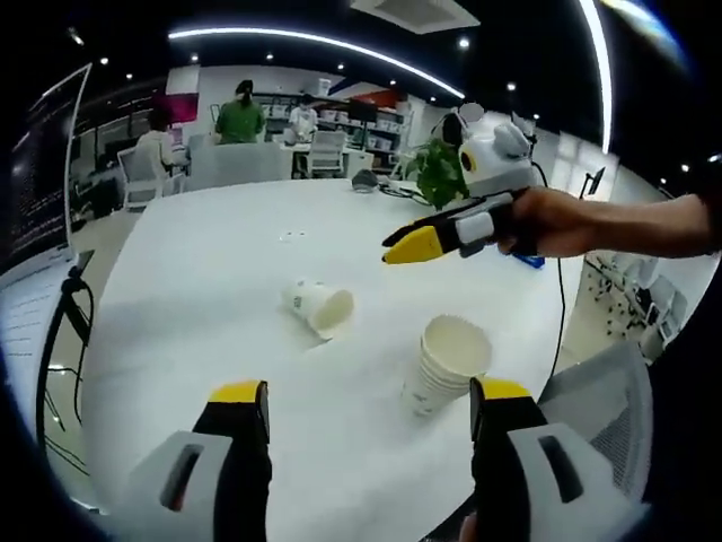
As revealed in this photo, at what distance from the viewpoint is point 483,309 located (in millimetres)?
442

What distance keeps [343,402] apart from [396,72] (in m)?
6.16

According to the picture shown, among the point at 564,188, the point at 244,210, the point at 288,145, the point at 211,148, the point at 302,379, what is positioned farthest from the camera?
the point at 564,188

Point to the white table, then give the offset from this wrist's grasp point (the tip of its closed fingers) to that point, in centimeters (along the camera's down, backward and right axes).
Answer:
(202,259), offset (-7.6, -29.8, -34.8)

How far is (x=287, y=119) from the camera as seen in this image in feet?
12.68

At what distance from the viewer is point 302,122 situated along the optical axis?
122.91 inches

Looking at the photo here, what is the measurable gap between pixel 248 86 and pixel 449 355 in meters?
2.47

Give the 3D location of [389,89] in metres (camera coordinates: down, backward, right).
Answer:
(-4.711, -4.876, 0.599)

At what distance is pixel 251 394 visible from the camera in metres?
0.09

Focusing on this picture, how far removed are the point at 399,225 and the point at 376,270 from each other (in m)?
0.31

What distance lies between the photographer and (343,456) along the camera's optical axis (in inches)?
7.49

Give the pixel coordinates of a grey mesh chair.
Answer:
[598,394]

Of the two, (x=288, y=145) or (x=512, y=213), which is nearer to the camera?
(x=512, y=213)

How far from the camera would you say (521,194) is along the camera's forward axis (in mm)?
197

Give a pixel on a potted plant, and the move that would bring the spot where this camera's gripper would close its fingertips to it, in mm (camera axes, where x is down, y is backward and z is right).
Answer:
[436, 169], offset (-400, -625, 242)

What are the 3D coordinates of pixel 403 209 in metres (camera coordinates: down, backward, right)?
(-0.243, -0.912, 0.144)

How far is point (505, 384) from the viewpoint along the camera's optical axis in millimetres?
88

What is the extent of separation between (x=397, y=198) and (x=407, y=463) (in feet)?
3.34

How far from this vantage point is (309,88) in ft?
12.74

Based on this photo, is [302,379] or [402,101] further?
[402,101]
